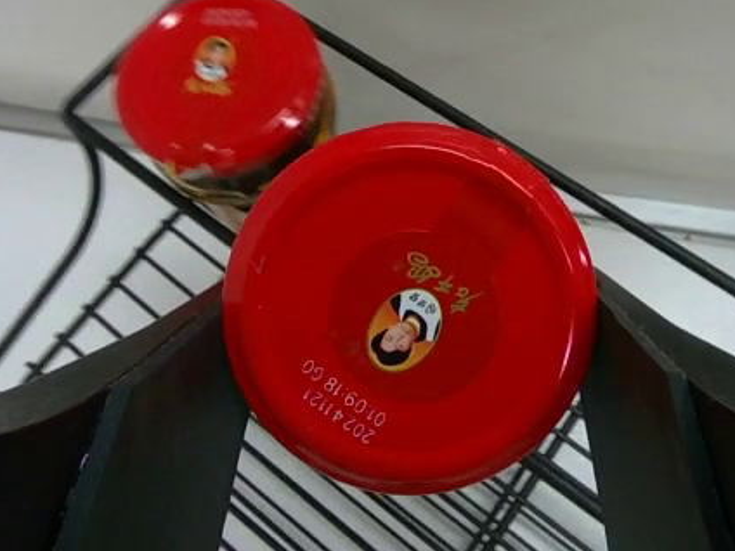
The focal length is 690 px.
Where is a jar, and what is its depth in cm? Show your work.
Position in the image: (224, 90)
Edge pixels: (154, 158), (303, 21)
Size in pixels = √((303 - 154)² + (158 - 21)²) = 202 px
Actual size ≈ 6.3 cm
Distance = focal length × actual size / size in pixels = 690 × 6.3 / 202 = 21.5 cm
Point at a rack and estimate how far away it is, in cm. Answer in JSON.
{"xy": [517, 538], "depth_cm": 40.5}
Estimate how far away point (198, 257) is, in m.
0.483
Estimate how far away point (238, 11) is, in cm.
22.2
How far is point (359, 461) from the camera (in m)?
0.114
